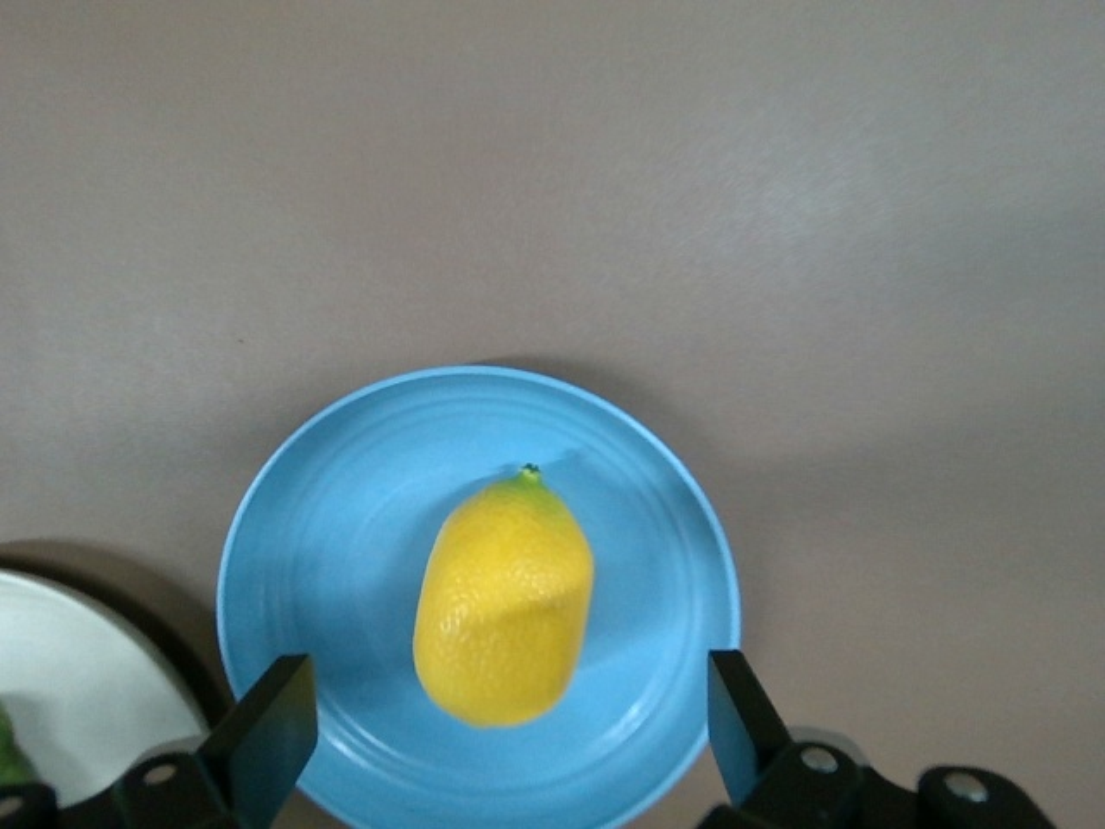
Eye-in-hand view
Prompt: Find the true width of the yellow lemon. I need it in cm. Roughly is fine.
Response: A grasp on the yellow lemon requires a jaw opening of about 6 cm.

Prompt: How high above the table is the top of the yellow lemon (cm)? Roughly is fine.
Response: The top of the yellow lemon is 6 cm above the table.

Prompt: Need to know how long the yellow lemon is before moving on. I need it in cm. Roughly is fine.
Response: The true length of the yellow lemon, not its pixel size, is 9 cm.

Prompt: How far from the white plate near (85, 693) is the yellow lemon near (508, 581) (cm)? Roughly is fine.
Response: distance from the yellow lemon near (508, 581) to the white plate near (85, 693) is roughly 20 cm

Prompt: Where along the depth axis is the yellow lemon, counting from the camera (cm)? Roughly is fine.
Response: The picture puts the yellow lemon at a depth of 21 cm.

